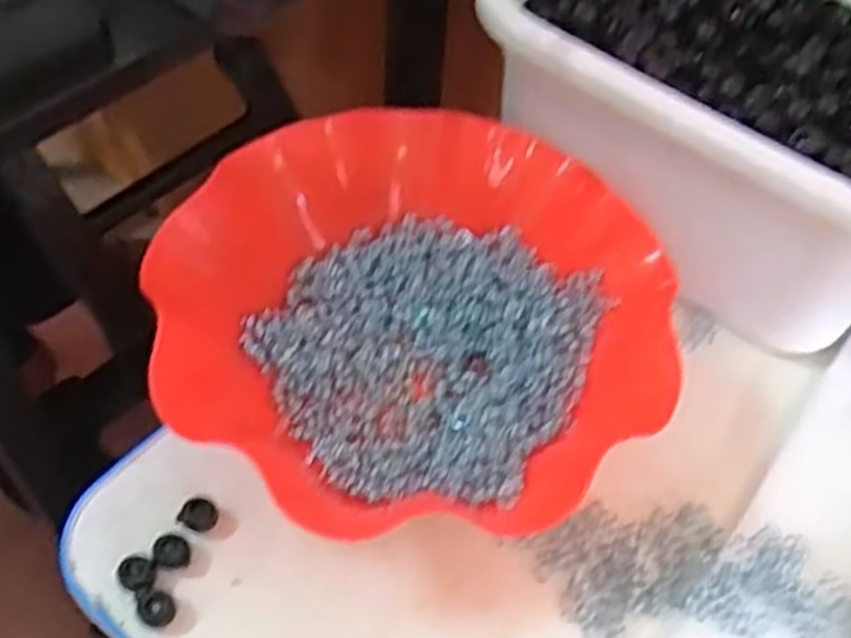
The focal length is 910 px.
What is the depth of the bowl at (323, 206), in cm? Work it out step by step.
Opposite edges: (139, 283), (679, 283)
Real span ≈ 24.7 cm
Apparent span = 679 - 139 = 540 px
Depth = focal length × real span / apparent span = 910 × 24.7 / 540 = 41.6 cm
